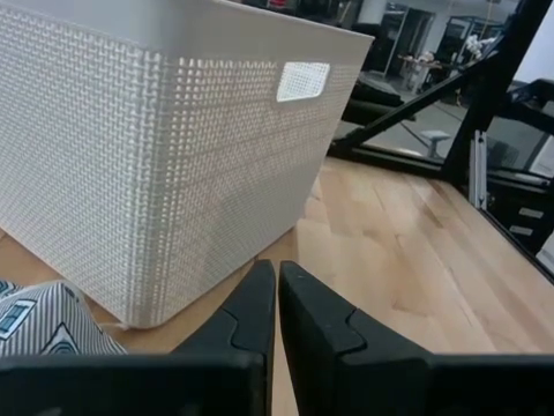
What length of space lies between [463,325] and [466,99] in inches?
20.65

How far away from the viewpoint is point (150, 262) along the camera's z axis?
0.213 metres

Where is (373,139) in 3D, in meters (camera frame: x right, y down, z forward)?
(0.199, -0.143, 0.802)

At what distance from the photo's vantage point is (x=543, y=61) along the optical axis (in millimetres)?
3137

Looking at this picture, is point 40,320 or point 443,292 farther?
point 443,292

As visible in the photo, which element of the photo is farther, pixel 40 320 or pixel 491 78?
pixel 491 78

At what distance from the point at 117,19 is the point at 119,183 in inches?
2.98

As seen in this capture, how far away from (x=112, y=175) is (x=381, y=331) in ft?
0.521

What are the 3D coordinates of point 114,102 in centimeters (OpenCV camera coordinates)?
(-7.4, -4.8, 16.3)

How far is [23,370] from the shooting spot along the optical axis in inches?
1.23

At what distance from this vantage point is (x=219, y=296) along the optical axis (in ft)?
1.017

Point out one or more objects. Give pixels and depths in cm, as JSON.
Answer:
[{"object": "patterned cloth", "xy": [19, 333], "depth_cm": 13.5}]

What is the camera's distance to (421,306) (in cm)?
38.3

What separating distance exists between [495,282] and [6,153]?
512 millimetres

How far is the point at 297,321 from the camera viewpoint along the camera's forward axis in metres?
0.080

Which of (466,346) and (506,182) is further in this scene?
(506,182)

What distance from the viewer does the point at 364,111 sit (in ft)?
3.176

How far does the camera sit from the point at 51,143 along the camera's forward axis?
20.2 centimetres
